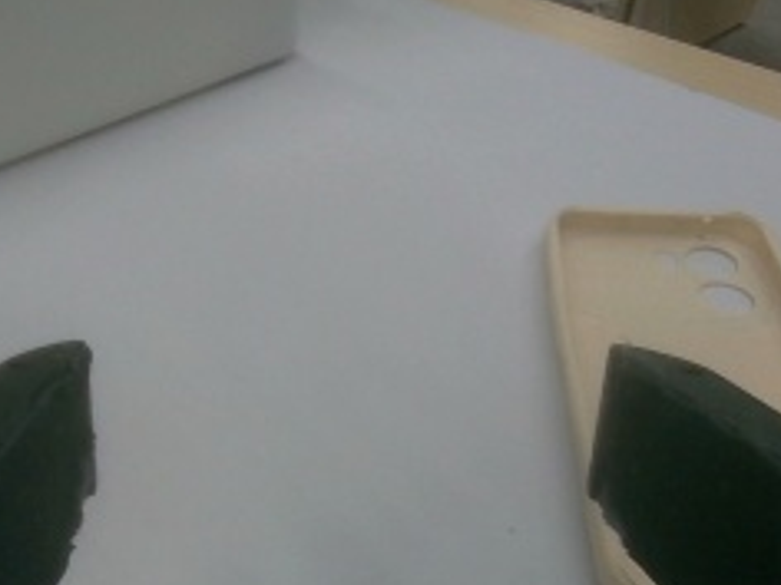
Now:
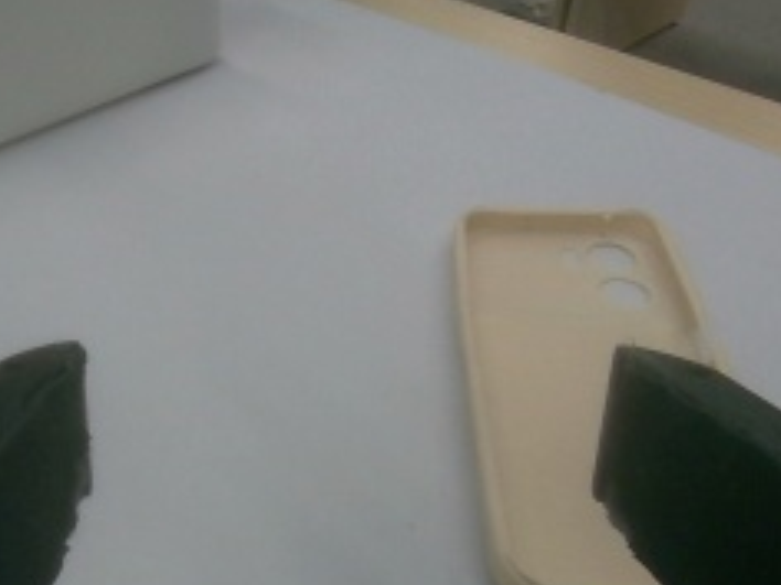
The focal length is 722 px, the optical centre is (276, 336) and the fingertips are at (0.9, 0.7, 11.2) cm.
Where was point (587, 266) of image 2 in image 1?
[686, 269]
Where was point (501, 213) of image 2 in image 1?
[595, 213]
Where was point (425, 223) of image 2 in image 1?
[513, 222]
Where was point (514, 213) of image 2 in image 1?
[609, 213]
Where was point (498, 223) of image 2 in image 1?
[591, 223]
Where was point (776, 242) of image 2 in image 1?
out of view
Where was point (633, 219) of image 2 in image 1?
[736, 222]
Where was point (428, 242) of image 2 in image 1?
[517, 242]
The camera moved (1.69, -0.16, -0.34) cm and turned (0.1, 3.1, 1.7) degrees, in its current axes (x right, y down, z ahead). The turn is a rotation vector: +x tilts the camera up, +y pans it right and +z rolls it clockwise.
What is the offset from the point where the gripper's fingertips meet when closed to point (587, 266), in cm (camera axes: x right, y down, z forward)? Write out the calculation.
In image 1: (686, 269)
Lens distortion: small
With the camera's turn undone = (686, 269) rotated by (-0.1, -3.1, -1.7) degrees = (634, 261)
Shift in x = 634 - 587 = 47 px
Pixels from centre = 634 - 276 = 358 px
Depth = (focal length × move right - pixels from centre × move ahead) / shift = (722 × 1.69 - 358 × (-0.34)) / 47 = (1220.18 - (-121.72)) / 47 = 1341.9 / 47 = 28.6 cm
Right of the camera = (x - centre x) × depth / focal length = (587 - 276) × 28.6 / 722 = 12.3 cm
Down from the camera = (y - centre y) × depth / focal length = (266 - 336) × 28.6 / 722 = -2.8 cm
From the fingertips = (right, down, depth) - fingertips = (12.3, -2.8, 28.6) - (0.9, 0.7, 11.2) = (11.4, -3.5, 17.4) cm
Would the fingertips close on that exact spot? no
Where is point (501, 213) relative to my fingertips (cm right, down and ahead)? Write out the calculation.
In image 1: (595, 213)
Lens distortion: small
With the camera's turn undone = (595, 213) rotated by (-0.1, -3.1, -1.7) degrees = (546, 208)
Shift in x = 546 - 501 = 45 px
Pixels from centre = 546 - 276 = 270 px
Depth = (focal length × move right - pixels from centre × move ahead) / shift = (722 × 1.69 - 270 × (-0.34)) / 45 = (1220.18 - (-91.8)) / 45 = 1311.98 / 45 = 29.2 cm
Right of the camera = (x - centre x) × depth / focal length = (501 - 276) × 29.2 / 722 = 9.1 cm
Down from the camera = (y - centre y) × depth / focal length = (213 - 336) × 29.2 / 722 = -5.0 cm
From the fingertips = (right, down, depth) - fingertips = (9.1, -5.0, 29.2) - (0.9, 0.7, 11.2) = (8.2, -5.7, 18.0) cm
Would the fingertips close on that exact spot? no
